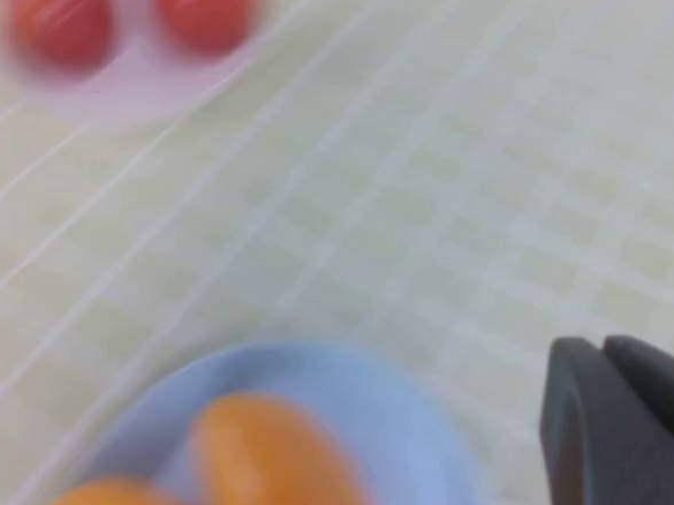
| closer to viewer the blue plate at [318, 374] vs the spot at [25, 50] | the blue plate at [318, 374] |
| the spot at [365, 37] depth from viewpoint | 56 cm |
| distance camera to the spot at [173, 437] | 34 cm |
